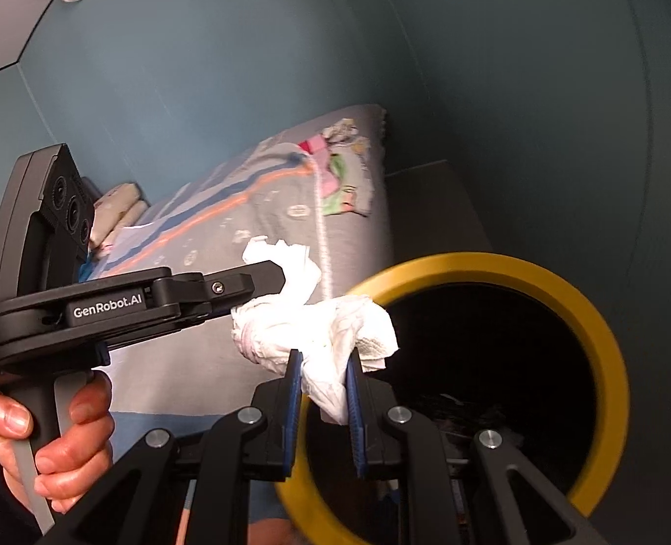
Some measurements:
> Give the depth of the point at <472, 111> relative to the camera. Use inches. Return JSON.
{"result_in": 26.8}
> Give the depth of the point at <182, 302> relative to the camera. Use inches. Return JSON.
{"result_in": 3.8}
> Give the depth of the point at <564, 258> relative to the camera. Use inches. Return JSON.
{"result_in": 14.7}
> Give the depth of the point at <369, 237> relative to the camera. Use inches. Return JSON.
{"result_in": 22.4}
